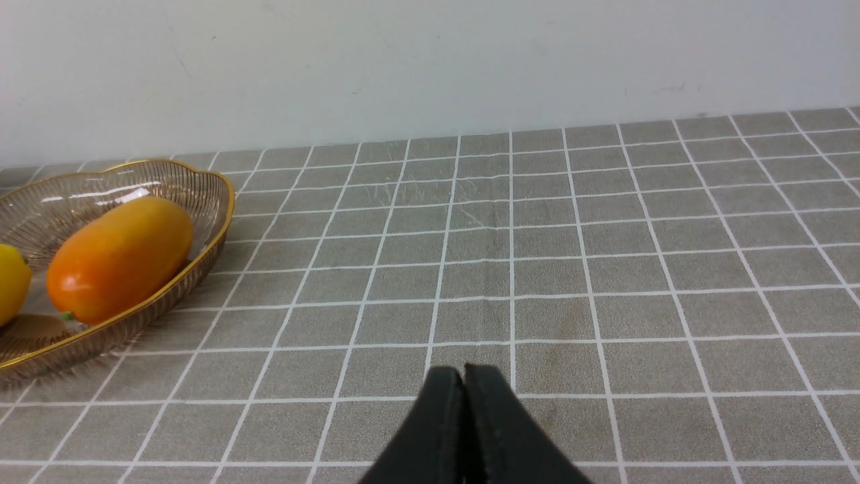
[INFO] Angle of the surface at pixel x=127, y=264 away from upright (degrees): 25
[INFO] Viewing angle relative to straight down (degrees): 56
